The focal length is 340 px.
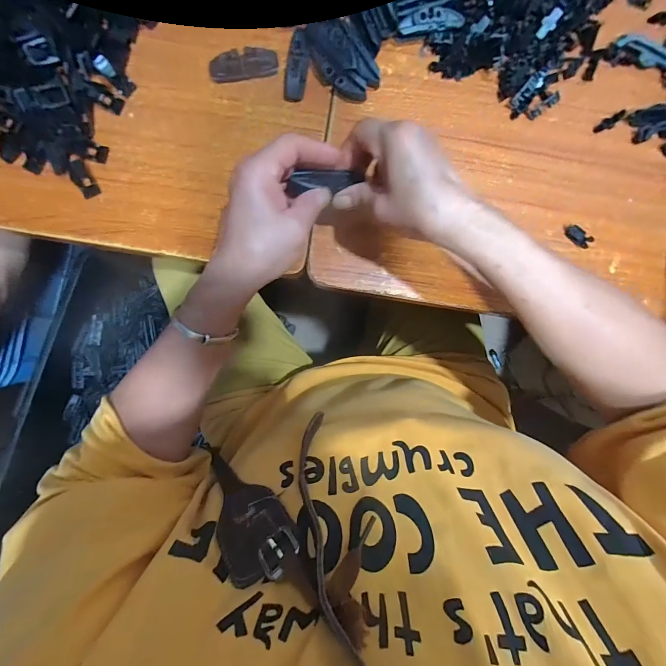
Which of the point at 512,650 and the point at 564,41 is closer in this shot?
the point at 512,650

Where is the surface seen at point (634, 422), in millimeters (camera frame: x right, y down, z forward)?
(219, 65, 245)

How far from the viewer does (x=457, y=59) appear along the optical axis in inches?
14.26

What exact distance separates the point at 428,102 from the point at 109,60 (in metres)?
0.345

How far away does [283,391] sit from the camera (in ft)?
1.370

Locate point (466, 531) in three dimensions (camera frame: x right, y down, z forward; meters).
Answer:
(0.073, 0.108, 0.185)

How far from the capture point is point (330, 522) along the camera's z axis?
0.207m

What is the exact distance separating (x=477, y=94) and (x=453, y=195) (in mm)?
218

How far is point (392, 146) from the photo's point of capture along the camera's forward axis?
24.7 centimetres

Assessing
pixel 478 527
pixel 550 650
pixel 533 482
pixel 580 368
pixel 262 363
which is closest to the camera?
pixel 550 650

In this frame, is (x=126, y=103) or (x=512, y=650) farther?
(x=126, y=103)

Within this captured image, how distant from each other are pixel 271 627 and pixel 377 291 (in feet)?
0.938

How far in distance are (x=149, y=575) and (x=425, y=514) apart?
0.512ft

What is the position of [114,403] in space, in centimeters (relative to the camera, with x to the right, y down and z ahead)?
(-17.4, 5.6, 26.8)

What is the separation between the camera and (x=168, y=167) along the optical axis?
1.193 ft

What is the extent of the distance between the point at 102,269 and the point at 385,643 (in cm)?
76.6

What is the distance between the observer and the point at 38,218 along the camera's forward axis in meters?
0.366

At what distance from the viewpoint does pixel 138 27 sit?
0.368m

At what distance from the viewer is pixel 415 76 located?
14.61 inches

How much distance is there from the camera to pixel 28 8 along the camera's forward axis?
326mm

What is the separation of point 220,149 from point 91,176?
142 mm

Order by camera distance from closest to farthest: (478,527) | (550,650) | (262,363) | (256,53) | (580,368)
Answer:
(550,650) < (478,527) < (580,368) < (256,53) < (262,363)

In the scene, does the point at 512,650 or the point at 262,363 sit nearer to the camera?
the point at 512,650
